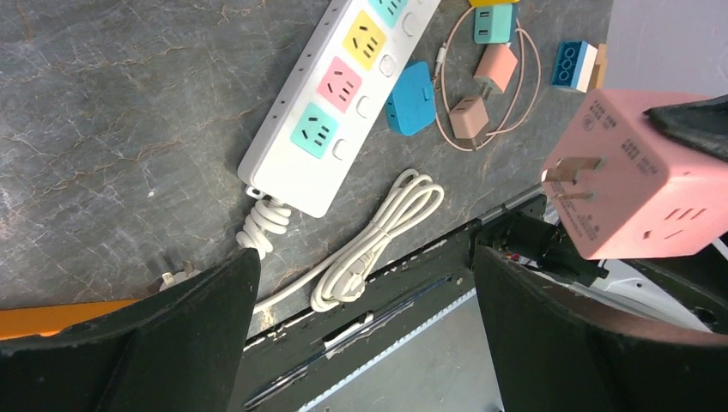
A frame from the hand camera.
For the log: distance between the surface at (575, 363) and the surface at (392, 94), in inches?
12.1 in

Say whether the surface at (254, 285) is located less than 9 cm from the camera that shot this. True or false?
False

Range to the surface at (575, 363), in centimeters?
7.5 cm

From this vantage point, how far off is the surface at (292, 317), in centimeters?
37.5 cm

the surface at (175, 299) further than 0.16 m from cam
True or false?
False

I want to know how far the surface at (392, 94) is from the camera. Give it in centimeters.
35.0 cm

